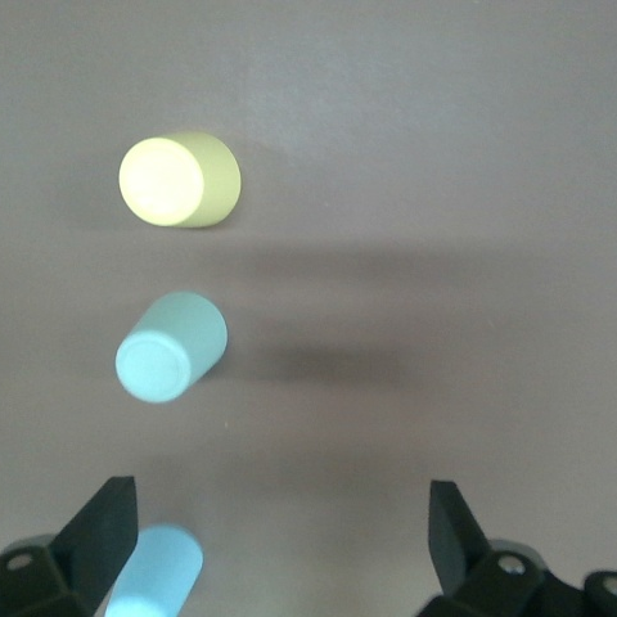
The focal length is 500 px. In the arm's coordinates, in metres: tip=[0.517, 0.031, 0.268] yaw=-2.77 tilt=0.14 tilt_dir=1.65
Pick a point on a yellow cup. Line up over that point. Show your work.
Yellow cup: at (179, 176)
Where the gripper would land: (317, 303)
Offset right in the picture ~ -0.086 m
Offset up in the picture ~ 0.103 m
Picture right, in the arm's axes = (cos(yaw), sin(yaw)) = (cos(-2.77), sin(-2.77)) = (-0.932, -0.363)
Picture up, in the arm's axes = (-sin(yaw), cos(yaw)) = (0.363, -0.932)
Move = offset right * picture right + offset up * picture up = -0.086 * (-0.932, -0.363) + 0.103 * (0.363, -0.932) = (0.118, -0.065) m
Goal = tip + move = (0.517, 0.031) + (0.118, -0.065) = (0.635, -0.034) m
Length of the move = sqrt(0.118**2 + (-0.065)**2) = 0.135 m
Already lined up (within 0.02 m)? 0.135 >= 0.02, so no
